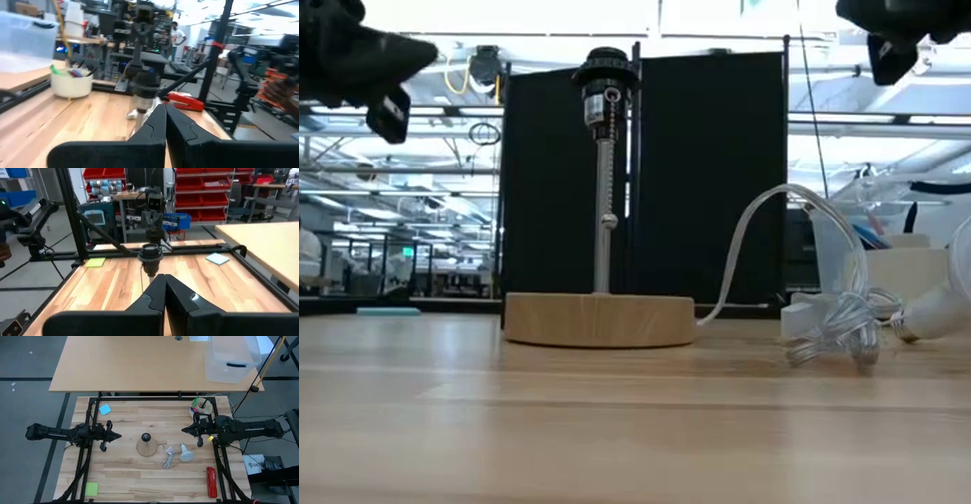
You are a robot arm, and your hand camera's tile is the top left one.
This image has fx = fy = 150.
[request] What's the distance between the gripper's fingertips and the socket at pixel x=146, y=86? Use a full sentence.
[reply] From the end effector fingertips to the socket at pixel x=146, y=86 it is 14.2 cm.
